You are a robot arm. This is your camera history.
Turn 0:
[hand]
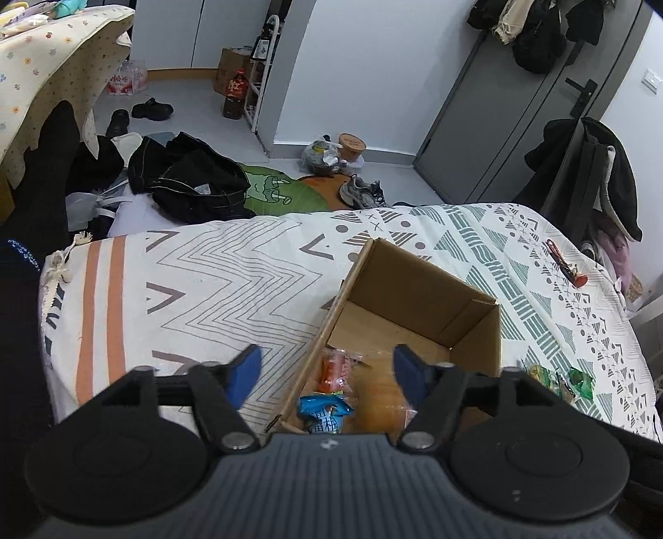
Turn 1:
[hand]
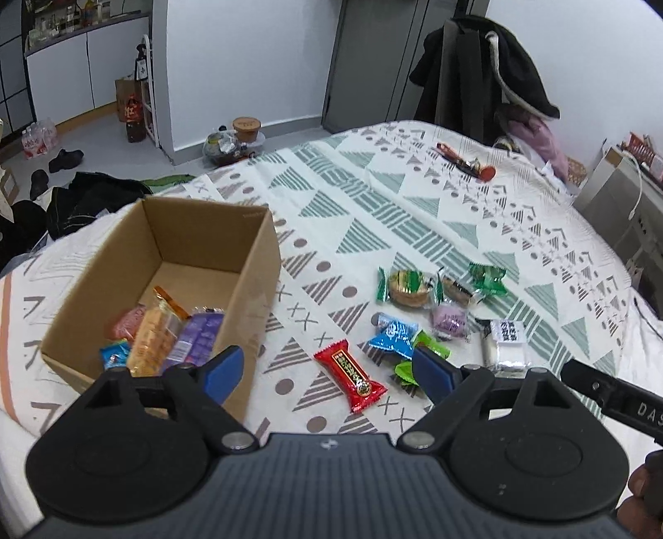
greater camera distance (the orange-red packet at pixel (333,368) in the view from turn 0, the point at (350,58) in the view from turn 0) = point at (350,58) in the view from turn 0
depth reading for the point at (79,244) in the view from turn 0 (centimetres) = 28.2
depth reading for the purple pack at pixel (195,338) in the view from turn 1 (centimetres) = 24.4
